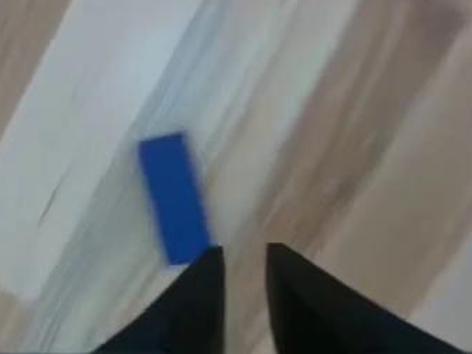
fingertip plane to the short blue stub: 2.7 in.
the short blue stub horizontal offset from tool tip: 0.8 in to the left.
